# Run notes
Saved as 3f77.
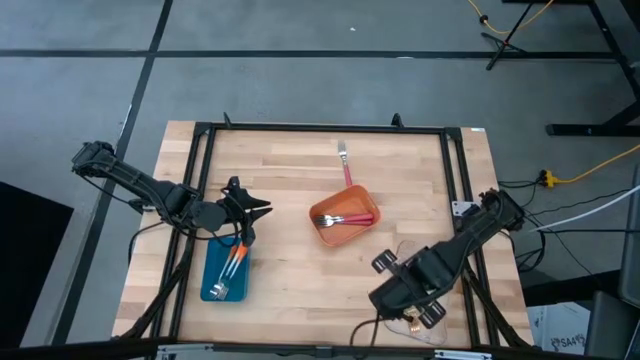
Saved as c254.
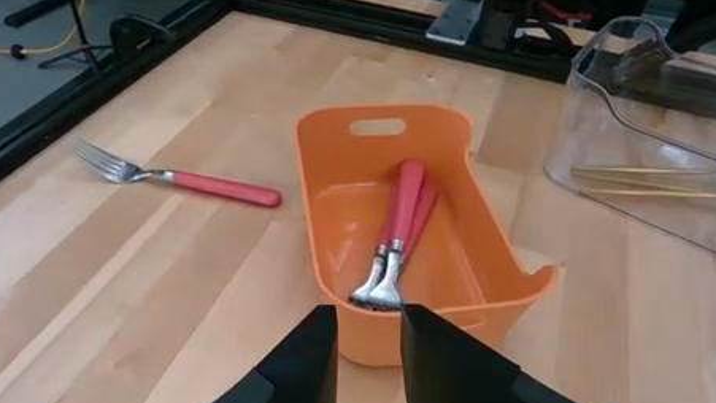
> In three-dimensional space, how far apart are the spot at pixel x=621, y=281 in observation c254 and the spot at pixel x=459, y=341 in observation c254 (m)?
0.383
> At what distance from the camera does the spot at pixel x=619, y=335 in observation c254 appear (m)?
0.377
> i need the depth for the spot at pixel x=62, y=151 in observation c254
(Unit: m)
0.473
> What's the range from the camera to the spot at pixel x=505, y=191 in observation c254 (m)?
0.489
